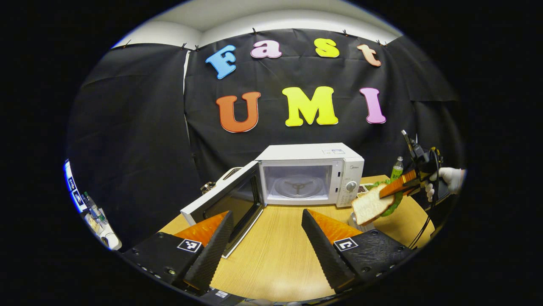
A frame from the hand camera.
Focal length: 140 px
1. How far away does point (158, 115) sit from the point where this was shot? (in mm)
About 588 mm.
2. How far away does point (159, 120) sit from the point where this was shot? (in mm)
About 606 mm.
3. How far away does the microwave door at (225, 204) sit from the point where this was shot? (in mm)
About 295 mm.
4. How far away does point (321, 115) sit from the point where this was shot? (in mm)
About 754 mm.
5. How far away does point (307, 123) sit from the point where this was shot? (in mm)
About 781 mm.
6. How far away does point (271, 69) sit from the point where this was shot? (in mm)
About 710 mm.
